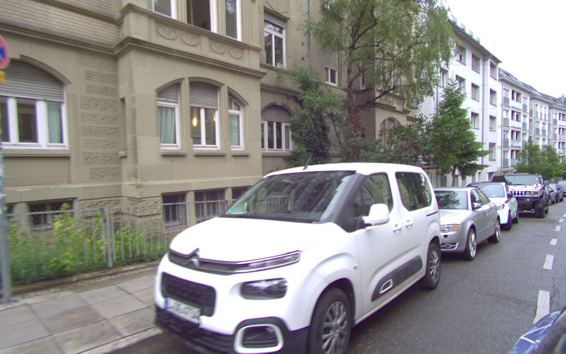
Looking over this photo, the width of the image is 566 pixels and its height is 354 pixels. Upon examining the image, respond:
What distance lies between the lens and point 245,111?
10.4 metres

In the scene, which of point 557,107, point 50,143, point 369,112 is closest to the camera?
point 50,143

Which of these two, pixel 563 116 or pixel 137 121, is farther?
pixel 563 116

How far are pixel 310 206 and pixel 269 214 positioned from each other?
28.1 inches

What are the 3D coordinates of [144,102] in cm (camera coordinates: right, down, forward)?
(-342, -177, 780)

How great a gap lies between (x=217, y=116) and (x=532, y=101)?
62.4m

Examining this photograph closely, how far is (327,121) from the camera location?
15036 mm

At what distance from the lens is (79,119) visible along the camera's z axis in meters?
7.59

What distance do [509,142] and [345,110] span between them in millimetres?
44603

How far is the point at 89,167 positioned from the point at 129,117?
1.52m

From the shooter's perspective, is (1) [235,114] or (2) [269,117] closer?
(1) [235,114]

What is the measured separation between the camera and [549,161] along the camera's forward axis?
41878mm

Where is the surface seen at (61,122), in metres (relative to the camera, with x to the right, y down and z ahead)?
(-5.37, -1.27, 7.61)

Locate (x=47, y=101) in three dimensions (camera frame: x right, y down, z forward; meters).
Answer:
(-5.56, -1.70, 7.41)

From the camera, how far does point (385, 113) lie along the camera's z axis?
1763cm

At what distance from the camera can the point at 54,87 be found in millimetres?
7396

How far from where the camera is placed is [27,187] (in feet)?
22.4

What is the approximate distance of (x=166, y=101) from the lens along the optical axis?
8.51m

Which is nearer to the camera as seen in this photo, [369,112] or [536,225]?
[536,225]

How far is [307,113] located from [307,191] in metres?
7.11

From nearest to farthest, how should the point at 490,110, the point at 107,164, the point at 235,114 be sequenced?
the point at 107,164 → the point at 235,114 → the point at 490,110

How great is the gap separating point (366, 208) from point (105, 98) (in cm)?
751

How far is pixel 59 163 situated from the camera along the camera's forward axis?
24.3 feet
